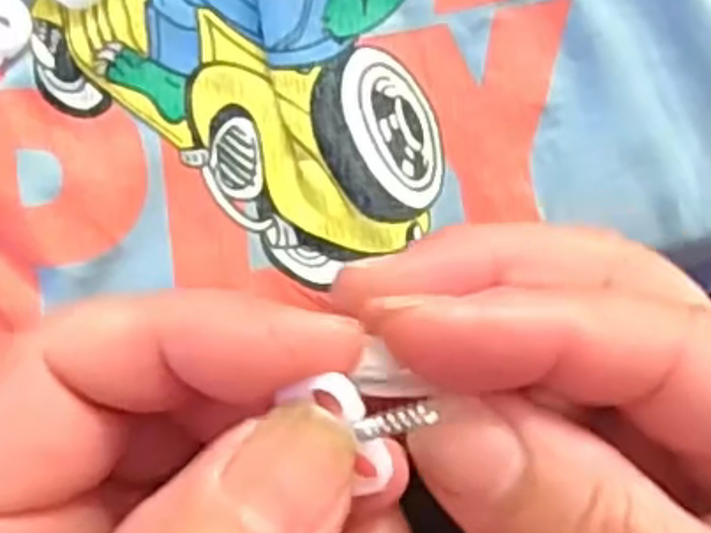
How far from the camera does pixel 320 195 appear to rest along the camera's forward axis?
227mm

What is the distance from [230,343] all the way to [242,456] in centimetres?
1.5

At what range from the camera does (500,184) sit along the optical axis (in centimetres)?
22.9

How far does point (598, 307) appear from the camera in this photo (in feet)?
0.46

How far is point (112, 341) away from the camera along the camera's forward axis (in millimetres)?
135

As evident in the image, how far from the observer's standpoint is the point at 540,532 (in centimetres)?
14.1

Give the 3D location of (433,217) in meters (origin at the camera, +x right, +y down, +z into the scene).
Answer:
(0.018, -0.012, 0.229)

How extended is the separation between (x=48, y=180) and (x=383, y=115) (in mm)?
75

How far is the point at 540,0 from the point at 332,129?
0.194 ft

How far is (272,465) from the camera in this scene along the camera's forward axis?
0.430 feet

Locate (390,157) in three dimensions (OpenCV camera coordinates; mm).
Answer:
(8, -25, 226)

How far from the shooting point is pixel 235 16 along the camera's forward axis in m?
0.23

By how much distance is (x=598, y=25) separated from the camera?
9.07 inches

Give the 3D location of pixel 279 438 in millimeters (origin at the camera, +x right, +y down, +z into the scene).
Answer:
(-10, 22, 133)

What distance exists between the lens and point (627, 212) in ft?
0.76

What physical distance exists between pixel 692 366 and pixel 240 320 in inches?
2.52

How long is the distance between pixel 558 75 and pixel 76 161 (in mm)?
113

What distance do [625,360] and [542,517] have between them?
0.03m
